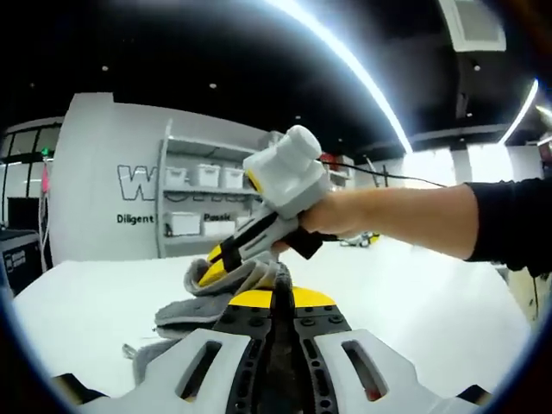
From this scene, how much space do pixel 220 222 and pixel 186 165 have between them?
3.132 ft

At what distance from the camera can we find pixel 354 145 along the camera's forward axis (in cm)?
449.7

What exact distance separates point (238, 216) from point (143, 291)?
2438 millimetres

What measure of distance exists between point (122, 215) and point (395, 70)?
426.6cm

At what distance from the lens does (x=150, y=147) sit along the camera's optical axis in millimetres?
1977

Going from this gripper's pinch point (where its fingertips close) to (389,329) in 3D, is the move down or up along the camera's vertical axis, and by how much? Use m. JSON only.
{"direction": "down", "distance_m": 0.159}

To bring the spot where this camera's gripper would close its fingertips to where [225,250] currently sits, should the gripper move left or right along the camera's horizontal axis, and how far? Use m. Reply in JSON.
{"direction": "left", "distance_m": 0.059}

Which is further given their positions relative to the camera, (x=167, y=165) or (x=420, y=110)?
(x=420, y=110)

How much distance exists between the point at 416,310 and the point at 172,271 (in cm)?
73.6

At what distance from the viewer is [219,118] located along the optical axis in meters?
2.784

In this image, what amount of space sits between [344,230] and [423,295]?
0.337 meters

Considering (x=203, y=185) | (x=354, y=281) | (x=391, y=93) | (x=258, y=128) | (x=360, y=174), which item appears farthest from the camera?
(x=360, y=174)

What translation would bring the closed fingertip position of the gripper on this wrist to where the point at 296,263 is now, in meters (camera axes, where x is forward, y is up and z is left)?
(0.583, -0.178, -0.071)

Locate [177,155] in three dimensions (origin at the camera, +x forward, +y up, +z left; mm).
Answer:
(2209, 706, 1423)

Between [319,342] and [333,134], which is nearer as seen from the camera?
[319,342]

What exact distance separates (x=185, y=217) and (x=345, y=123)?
137.01 inches

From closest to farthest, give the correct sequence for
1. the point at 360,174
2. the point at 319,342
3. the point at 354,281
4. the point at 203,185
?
the point at 319,342, the point at 354,281, the point at 203,185, the point at 360,174

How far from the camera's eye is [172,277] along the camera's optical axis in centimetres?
49.9

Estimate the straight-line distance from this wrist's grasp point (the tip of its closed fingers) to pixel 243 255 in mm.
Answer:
61

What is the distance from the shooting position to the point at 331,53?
5.472ft

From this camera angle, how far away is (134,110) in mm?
1736

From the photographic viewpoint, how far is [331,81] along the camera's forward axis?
221.3cm

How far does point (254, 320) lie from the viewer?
7.1 cm

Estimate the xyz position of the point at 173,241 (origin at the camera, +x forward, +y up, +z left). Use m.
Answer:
(1.716, -0.384, 1.134)

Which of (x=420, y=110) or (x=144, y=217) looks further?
(x=420, y=110)

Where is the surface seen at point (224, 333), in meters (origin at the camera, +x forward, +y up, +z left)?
(0.061, -0.053, 0.023)

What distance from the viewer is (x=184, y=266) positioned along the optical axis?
62.9cm
